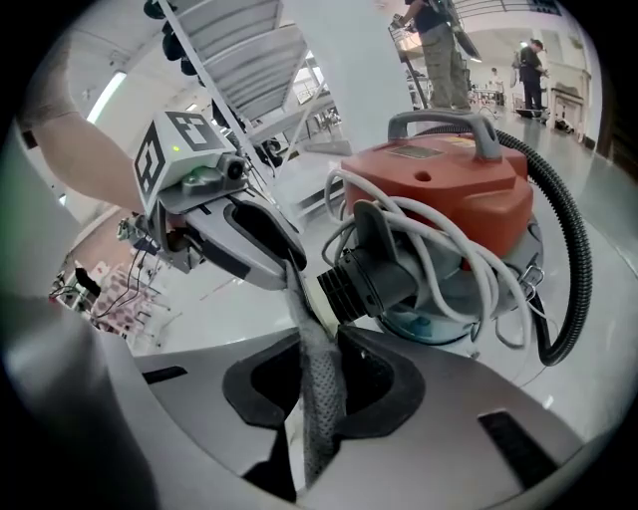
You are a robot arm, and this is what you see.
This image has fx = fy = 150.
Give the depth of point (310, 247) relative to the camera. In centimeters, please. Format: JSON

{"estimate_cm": 81.2}

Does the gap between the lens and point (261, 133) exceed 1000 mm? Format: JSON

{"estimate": false}

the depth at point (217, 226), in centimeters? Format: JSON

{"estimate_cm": 10.4}

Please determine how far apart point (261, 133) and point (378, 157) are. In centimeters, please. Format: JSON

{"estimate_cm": 77.5}

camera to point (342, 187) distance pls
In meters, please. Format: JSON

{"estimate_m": 0.824}

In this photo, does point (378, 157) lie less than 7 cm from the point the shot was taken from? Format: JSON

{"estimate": false}

